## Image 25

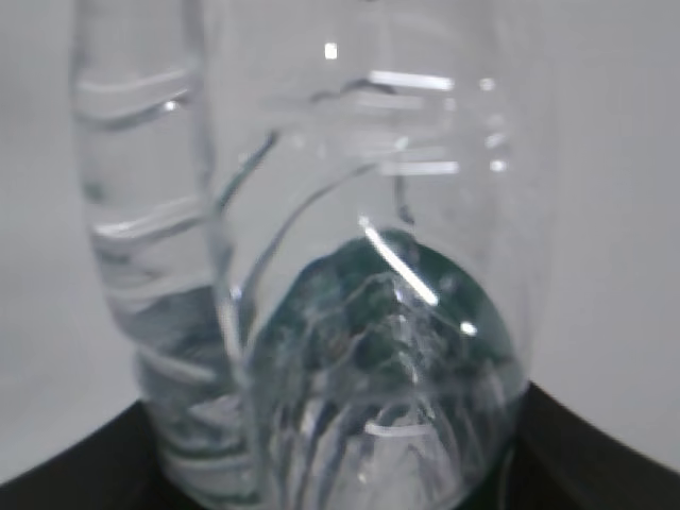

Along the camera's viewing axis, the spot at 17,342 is 9 in out.
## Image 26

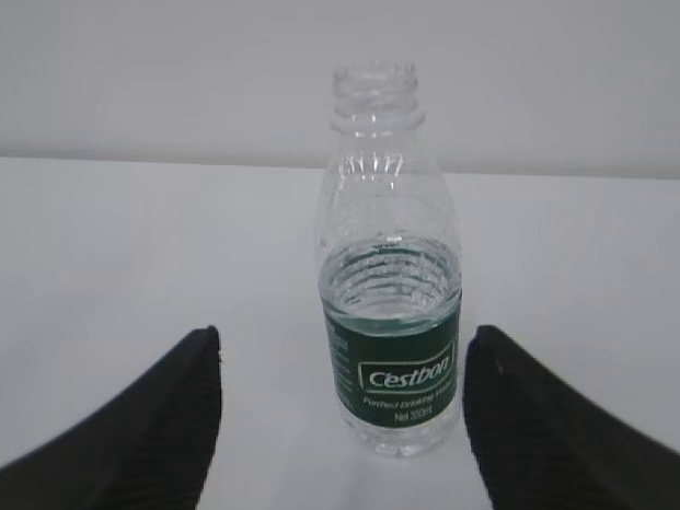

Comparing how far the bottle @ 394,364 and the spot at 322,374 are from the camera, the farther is the spot at 322,374.
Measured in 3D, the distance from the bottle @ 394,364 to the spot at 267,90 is 14 in.
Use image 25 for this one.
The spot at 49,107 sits 10 in from the camera.
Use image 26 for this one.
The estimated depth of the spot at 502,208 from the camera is 17 in.
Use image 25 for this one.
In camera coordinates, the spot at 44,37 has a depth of 9 in.
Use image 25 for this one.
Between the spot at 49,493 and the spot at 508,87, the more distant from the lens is the spot at 508,87.
